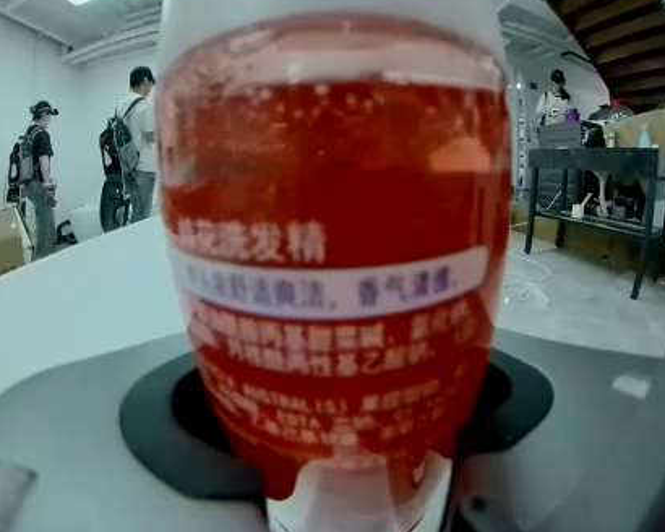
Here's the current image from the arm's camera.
camera range gap point x=524, y=86 over point x=513, y=261 - 3.0 ft
point x=150, y=15 observed depth - 4.8 ft
point x=562, y=133/point x=549, y=59 closer to camera - point x=562, y=133
point x=536, y=81/point x=523, y=13 farther from lens - point x=536, y=81
